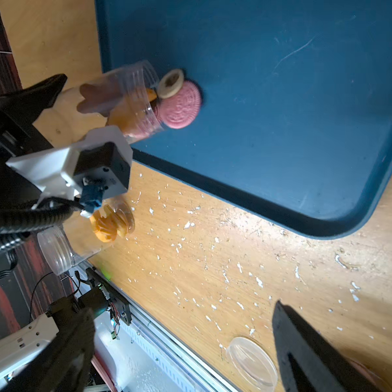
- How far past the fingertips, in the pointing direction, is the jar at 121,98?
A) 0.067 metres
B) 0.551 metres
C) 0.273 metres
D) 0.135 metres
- D
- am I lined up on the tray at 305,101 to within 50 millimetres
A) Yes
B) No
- B
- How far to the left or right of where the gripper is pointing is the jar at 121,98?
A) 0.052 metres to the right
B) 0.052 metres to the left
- B
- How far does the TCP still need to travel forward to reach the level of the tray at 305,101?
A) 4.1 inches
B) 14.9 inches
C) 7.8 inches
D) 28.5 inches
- A
